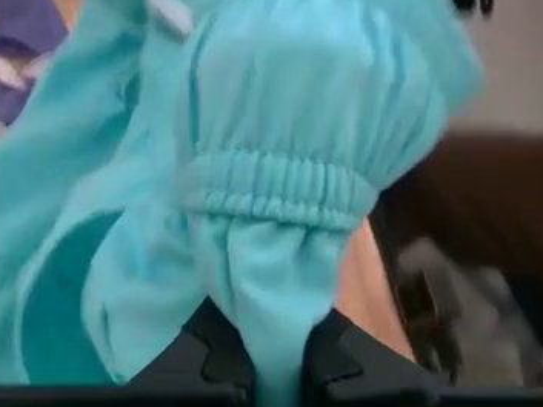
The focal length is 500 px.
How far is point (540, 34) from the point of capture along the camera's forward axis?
241.2 cm

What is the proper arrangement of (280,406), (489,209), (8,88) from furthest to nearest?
(489,209)
(8,88)
(280,406)

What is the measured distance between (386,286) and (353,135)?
1.441ft

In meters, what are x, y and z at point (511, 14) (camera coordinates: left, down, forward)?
(-1.089, -0.869, 2.427)

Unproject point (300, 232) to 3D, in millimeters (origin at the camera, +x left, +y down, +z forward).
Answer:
(-4, 5, 82)

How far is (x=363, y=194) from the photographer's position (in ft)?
0.285

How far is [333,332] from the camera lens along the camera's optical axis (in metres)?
0.073

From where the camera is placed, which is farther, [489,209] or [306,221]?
[489,209]

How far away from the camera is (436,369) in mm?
442

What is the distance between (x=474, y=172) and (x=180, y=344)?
2.376 ft

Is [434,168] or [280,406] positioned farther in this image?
[434,168]

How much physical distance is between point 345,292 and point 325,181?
0.413 meters

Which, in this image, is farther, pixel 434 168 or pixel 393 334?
pixel 434 168

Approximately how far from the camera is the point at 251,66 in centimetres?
8.2

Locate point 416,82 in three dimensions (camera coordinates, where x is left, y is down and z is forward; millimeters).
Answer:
(-24, -20, 87)

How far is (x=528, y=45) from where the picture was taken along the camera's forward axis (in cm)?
232.7

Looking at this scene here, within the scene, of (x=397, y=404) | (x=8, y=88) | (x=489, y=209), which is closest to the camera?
(x=397, y=404)

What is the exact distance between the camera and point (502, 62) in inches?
85.87

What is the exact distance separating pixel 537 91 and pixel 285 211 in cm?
237.3

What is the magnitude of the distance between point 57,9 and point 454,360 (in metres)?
0.523

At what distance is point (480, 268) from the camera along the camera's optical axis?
0.741 m

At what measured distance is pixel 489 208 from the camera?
2.333 ft

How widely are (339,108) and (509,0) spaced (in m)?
2.816
